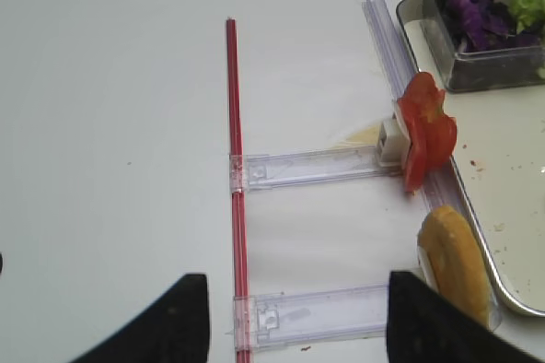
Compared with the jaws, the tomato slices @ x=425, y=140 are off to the right.
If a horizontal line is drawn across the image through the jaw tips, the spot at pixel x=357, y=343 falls below it.
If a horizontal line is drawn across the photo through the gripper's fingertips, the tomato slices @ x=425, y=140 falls above it.
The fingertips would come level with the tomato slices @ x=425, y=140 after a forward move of 24.7 centimeters.
